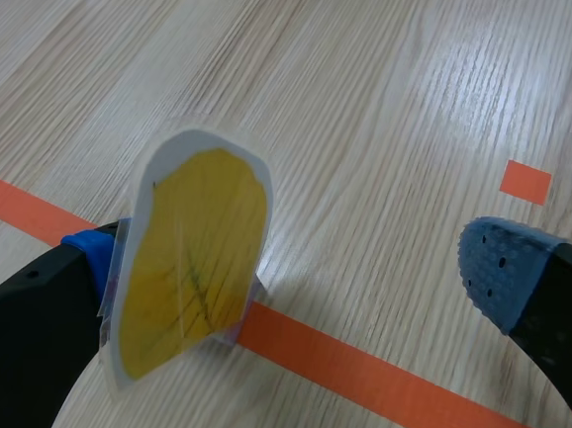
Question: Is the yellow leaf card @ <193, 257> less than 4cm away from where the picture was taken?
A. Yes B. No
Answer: B

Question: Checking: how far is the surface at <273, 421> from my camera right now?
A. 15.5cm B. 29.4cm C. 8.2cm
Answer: A

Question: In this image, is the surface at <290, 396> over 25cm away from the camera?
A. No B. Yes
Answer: A

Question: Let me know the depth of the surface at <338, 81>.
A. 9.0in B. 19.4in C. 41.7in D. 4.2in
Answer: A

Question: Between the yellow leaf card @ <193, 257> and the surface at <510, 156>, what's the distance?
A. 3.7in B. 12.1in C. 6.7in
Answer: C

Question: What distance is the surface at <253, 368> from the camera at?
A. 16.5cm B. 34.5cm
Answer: A

